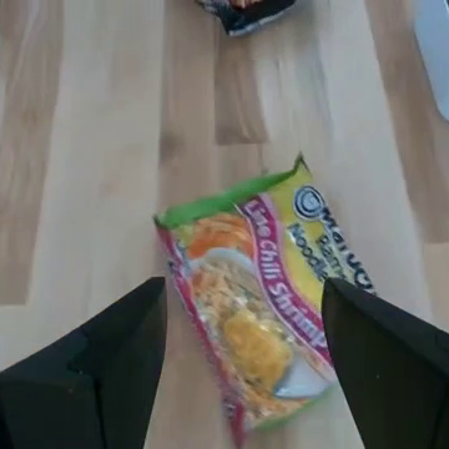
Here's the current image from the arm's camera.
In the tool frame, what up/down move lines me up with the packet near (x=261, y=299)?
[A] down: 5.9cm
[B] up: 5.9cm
A
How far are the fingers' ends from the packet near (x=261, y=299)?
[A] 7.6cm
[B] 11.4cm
B
